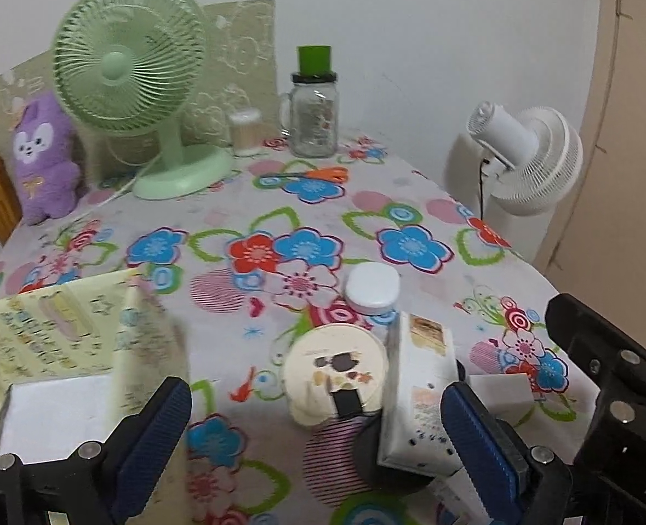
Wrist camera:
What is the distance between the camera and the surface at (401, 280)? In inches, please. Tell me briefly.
12.3 inches from the camera.
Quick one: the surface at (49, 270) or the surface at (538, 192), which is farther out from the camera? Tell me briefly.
Looks like the surface at (538, 192).
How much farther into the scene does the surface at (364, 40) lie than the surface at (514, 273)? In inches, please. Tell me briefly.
Something like 9.6 inches.
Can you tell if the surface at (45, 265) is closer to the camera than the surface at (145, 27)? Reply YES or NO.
NO.
